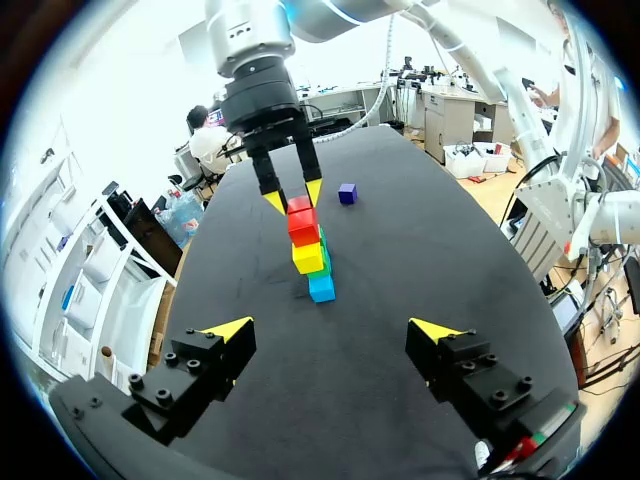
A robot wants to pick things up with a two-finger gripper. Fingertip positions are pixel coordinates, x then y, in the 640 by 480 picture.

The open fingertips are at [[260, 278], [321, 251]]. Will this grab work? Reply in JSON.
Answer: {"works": false, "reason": "slips"}

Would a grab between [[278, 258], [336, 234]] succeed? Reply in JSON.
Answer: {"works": true}

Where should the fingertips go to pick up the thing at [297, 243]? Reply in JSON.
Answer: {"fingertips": [[283, 247], [329, 224]]}

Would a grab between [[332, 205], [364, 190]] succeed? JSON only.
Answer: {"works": true}

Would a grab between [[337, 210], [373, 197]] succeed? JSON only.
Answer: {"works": false, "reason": "slips"}

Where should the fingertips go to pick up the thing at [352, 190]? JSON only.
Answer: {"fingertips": [[337, 196], [360, 197]]}

